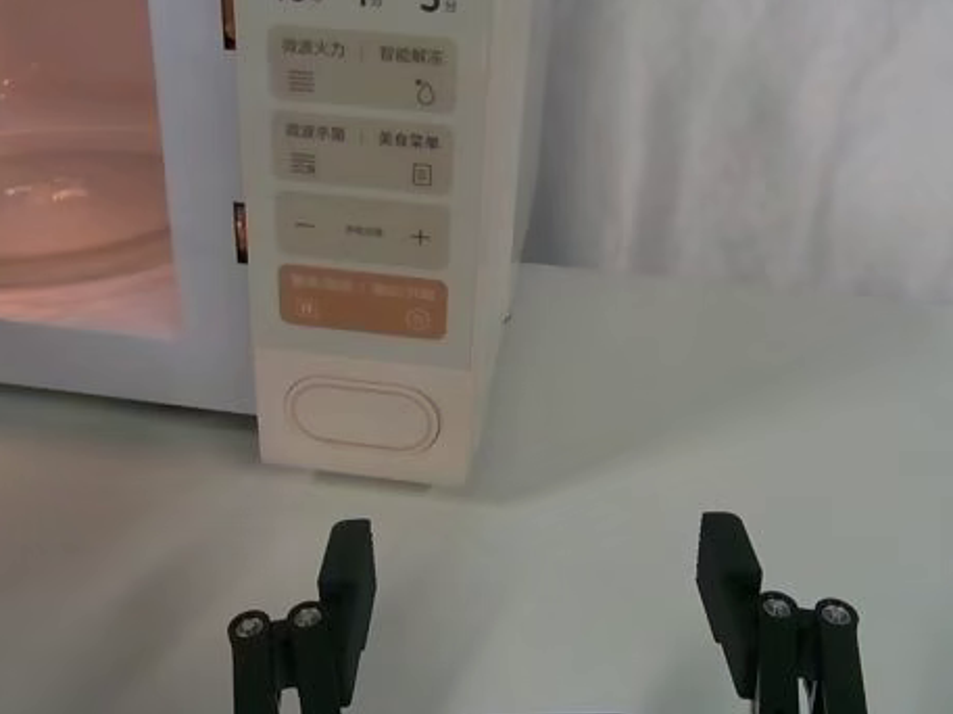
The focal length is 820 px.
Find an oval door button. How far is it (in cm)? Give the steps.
Position in the image: (368, 412)
Opposite edges: (283, 406), (441, 422)
Size in pixels = √((441 - 283)² + (422 - 406)²) = 159 px
Physical size ≈ 5.8 cm
Depth = focal length · physical size / size in pixels = 820 · 5.8 / 159 = 29.9 cm
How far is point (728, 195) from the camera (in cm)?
59.7
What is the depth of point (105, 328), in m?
0.327
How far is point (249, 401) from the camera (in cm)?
32.0
